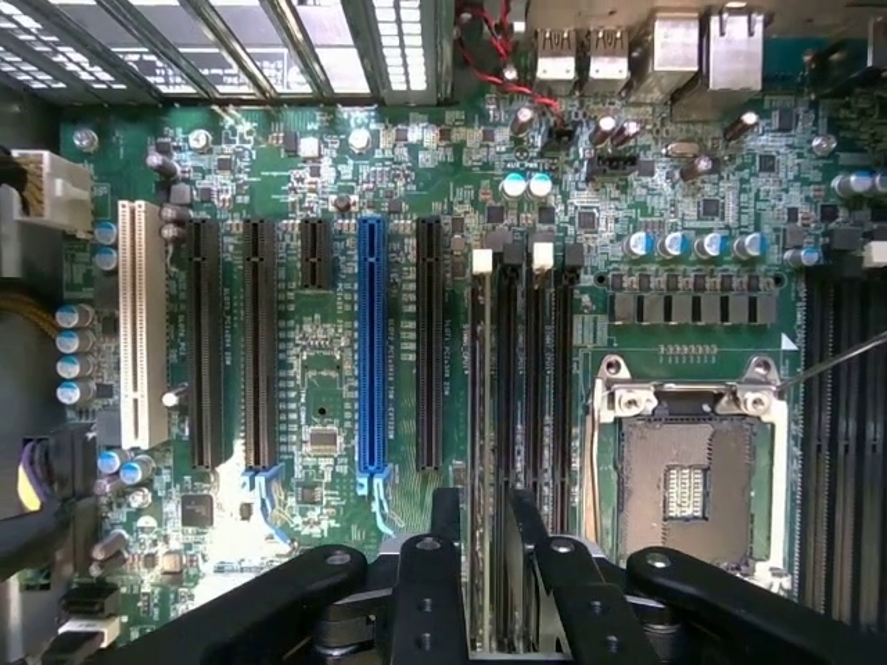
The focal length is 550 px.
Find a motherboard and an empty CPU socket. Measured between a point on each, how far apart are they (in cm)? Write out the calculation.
Motherboard: at (333, 414), depth ~ 20.2 cm
Empty CPU socket: at (690, 478), depth ~ 20.1 cm
Difference across the image ~ 13.5 cm
Depth difference = 20.2 - 20.1 = 0.1 cm
Distance = sqrt(difference across the image**2 + depth difference**2) = sqrt(13.5**2 + 0.1**2) = 13.5 cm
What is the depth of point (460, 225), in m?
0.20
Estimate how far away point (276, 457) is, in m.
0.20
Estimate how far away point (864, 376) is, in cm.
20.0
